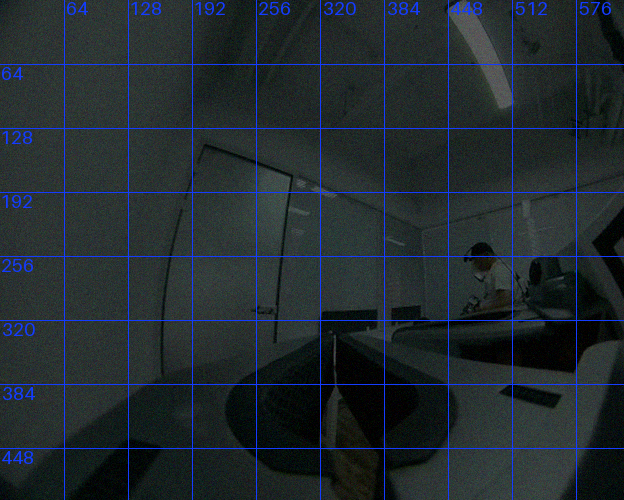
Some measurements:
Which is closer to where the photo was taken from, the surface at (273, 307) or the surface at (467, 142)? the surface at (273, 307)
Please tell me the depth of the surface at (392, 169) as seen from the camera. around 2.89m
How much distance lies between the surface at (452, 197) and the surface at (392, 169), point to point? around 1.15m
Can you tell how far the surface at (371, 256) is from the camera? around 2.28m
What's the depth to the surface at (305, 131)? around 2.01m
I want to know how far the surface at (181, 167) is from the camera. around 1.30m
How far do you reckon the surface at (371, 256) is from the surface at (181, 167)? around 2.20m
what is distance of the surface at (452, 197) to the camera around 2.52m
